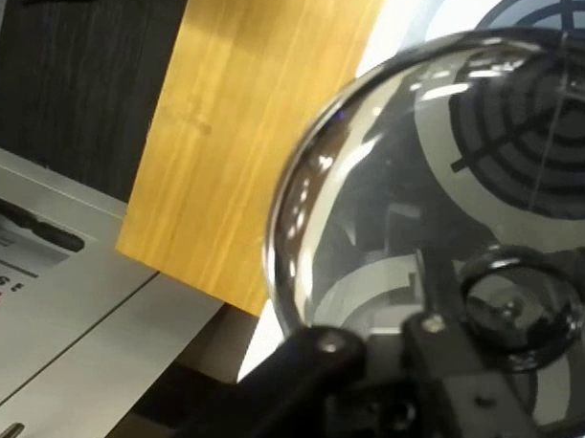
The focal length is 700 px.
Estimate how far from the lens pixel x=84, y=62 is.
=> 125.2 centimeters.
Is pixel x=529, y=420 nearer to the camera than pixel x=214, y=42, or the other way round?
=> Pixel x=529, y=420.
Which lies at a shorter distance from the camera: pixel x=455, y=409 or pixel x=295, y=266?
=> Pixel x=455, y=409.
